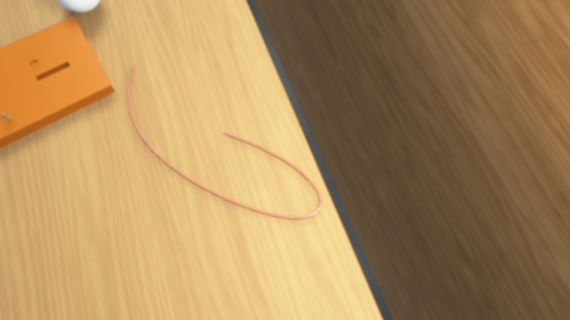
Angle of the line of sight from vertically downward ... 21 degrees
